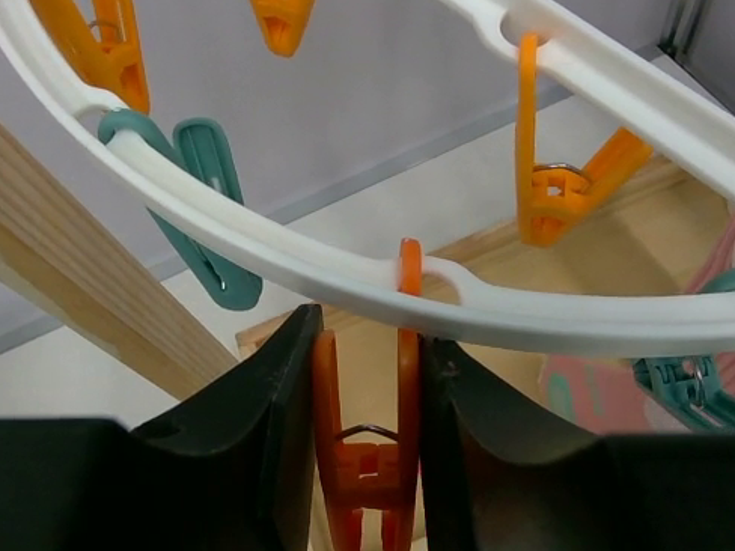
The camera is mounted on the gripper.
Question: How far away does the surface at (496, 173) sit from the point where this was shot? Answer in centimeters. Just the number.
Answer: 64.5

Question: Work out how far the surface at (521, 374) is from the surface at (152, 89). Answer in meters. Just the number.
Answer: 0.409

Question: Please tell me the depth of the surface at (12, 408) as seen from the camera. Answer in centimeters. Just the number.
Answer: 61.2

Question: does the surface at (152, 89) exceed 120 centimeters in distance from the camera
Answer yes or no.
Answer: no

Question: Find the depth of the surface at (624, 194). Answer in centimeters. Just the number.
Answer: 57.5

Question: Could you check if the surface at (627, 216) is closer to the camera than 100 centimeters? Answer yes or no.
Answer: yes

